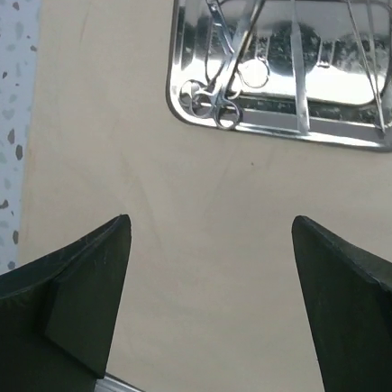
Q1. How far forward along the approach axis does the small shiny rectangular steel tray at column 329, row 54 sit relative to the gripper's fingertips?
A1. 0.212 m

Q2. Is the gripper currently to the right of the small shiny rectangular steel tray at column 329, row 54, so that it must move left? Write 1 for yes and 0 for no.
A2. 0

